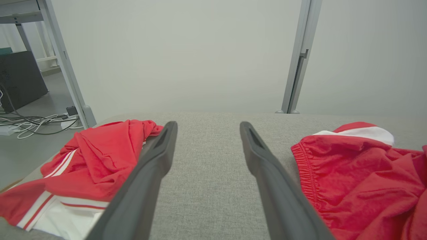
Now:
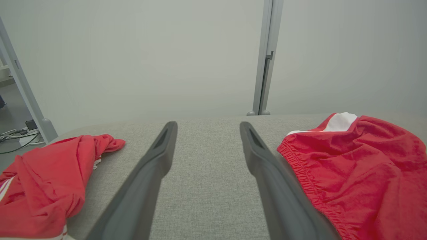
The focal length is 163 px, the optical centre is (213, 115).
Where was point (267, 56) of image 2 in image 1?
[301, 54]
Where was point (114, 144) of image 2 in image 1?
[157, 129]
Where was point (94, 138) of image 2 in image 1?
[142, 122]
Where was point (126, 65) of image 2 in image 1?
[162, 59]
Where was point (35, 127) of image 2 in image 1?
[75, 113]
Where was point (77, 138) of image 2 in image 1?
[126, 122]
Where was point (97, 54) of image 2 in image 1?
[137, 48]
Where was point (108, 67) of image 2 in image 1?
[145, 60]
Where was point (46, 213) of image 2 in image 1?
[112, 180]
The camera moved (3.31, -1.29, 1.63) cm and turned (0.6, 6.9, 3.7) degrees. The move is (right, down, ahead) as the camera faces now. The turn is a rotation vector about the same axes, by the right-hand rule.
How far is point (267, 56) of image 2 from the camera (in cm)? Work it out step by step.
Match in image 1: (301, 54)
Lens distortion: small
With the camera's turn undone = (301, 54) rotated by (-0.6, -6.9, -3.7) degrees = (273, 54)
Shift in x = 273 - 267 = 6 px, too small to triangulate
Depth: about 66.4 cm
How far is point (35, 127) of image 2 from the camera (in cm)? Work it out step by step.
Match in image 1: (75, 113)
Lens distortion: too large to triangulate
Depth: about 105.4 cm
